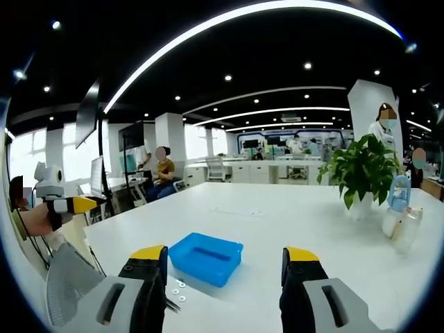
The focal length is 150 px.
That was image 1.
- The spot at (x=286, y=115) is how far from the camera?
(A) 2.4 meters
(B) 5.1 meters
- B
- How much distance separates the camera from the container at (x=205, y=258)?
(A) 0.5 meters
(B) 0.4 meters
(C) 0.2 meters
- B
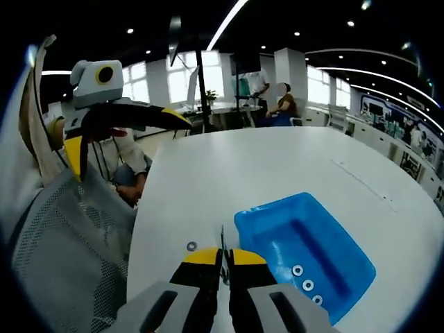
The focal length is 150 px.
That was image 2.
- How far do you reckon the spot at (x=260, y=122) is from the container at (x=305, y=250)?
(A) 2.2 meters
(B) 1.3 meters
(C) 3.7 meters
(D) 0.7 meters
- A
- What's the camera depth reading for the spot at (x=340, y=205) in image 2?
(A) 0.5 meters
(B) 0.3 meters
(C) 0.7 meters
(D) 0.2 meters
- D
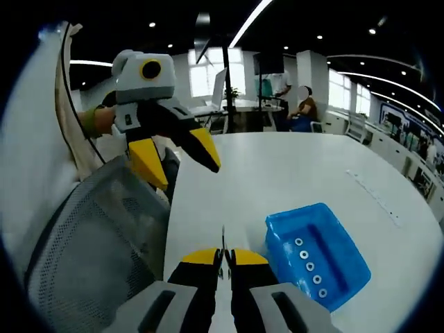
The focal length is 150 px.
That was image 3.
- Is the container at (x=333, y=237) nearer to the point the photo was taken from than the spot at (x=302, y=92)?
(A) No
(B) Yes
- B
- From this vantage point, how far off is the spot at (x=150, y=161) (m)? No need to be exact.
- 0.1 meters
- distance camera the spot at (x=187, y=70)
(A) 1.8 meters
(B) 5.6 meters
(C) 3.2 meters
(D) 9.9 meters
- C
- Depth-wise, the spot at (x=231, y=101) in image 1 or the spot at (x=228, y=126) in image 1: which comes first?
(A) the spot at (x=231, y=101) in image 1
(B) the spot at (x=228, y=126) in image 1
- A
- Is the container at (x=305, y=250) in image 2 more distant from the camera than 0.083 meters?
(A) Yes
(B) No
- A
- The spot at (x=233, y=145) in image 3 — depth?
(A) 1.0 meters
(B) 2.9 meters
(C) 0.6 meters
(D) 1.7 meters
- C
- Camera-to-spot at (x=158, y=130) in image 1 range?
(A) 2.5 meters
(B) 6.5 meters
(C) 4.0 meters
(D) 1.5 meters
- C
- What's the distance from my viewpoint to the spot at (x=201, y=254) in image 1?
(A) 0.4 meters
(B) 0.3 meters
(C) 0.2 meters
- A
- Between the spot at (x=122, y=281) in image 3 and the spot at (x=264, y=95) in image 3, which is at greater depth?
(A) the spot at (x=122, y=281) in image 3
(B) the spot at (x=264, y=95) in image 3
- B
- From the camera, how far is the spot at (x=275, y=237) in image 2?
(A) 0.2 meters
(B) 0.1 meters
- A
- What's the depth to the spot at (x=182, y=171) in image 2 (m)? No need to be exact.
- 0.4 meters
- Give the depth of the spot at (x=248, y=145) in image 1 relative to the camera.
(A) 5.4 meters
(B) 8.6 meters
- A
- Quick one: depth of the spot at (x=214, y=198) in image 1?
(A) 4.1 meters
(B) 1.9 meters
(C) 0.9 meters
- C
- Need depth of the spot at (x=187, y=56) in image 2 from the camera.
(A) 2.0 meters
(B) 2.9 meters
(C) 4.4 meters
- B
